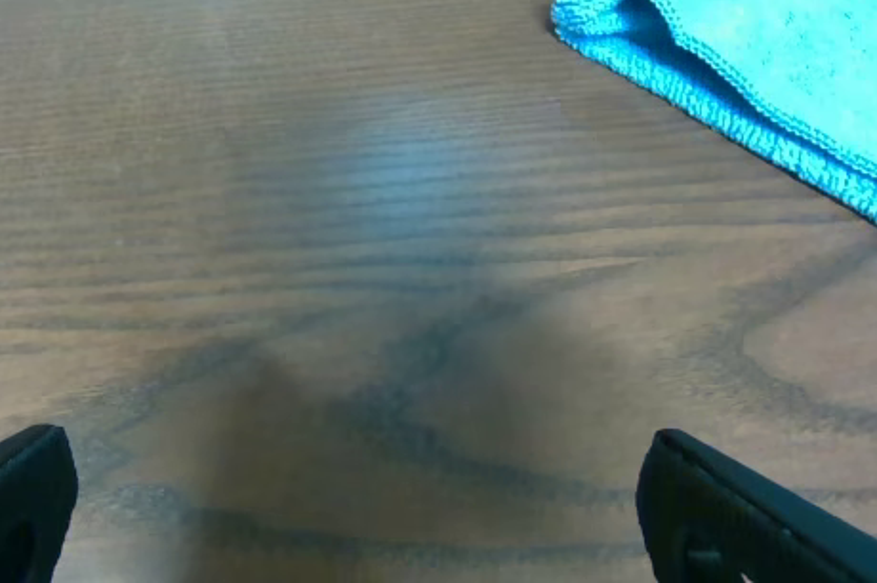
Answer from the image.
In the left-right direction, the cloth @ x=786, y=31 is displaced from the claw by 171 millimeters right.
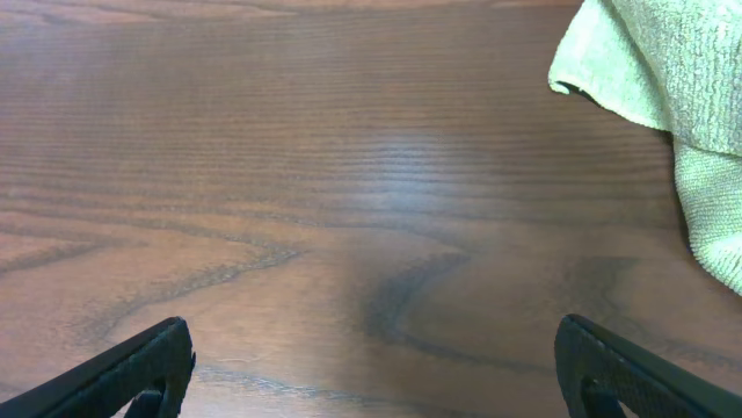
In the left-right direction, the green cloth @ x=650, y=51 is displaced from the claw by 139 millimeters right.
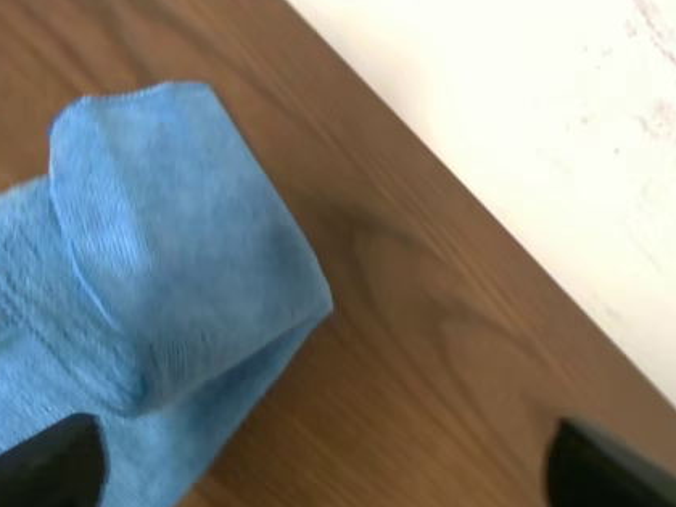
In the left-right direction, the cloth @ x=136, y=305 is displaced from the claw by 72 millimeters left.
